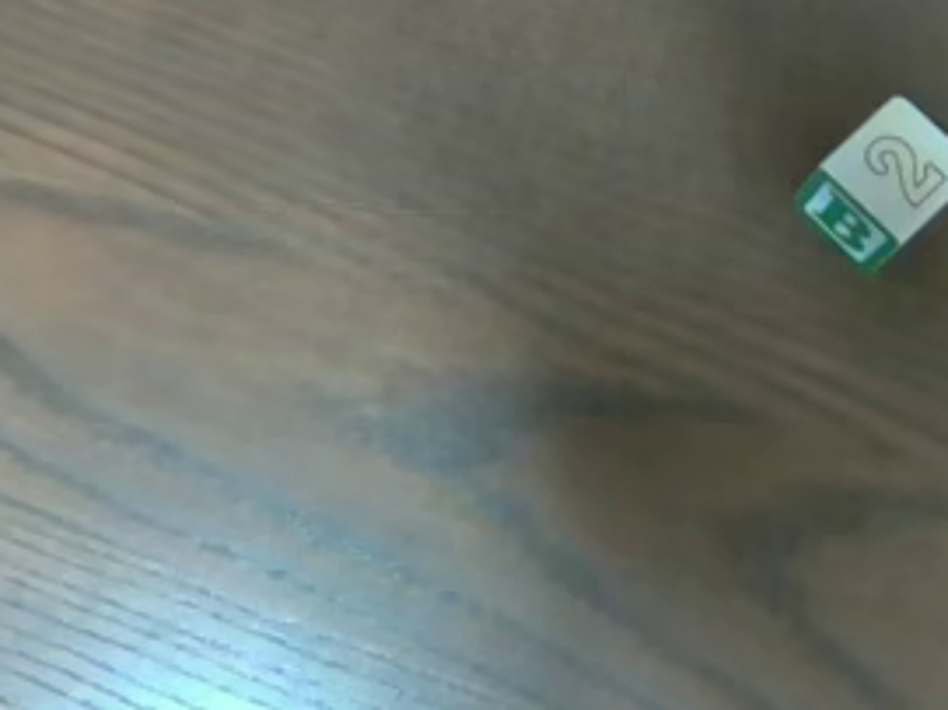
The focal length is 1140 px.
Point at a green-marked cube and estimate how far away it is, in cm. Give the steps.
Location: (900, 169)
Edge pixels: (846, 144), (925, 224)
Size in pixels = √((925 - 846)² + (224 - 144)²) = 112 px
Actual size ≈ 2.9 cm
Depth = focal length × actual size / size in pixels = 1140 × 2.9 / 112 = 29.5 cm
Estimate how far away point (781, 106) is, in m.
0.332
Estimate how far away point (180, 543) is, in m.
0.320
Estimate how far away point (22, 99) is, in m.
0.347
